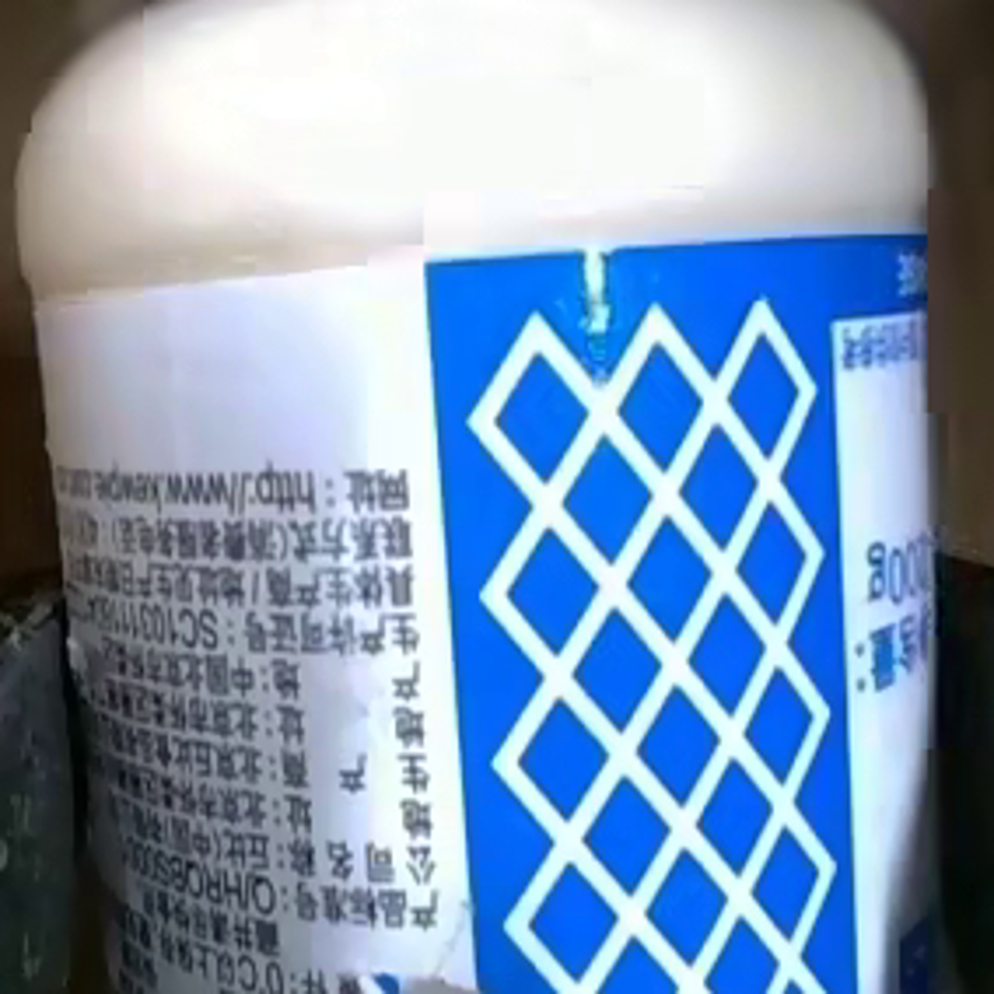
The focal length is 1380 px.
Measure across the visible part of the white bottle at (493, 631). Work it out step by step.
Real size ≈ 5.2 cm
Opposite edges: (74, 645), (928, 617)
Size in pixels = √((928 − 74)² + (645 − 617)²) = 854 px
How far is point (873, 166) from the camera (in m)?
0.08
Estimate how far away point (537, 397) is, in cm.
7.1
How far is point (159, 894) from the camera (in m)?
0.08
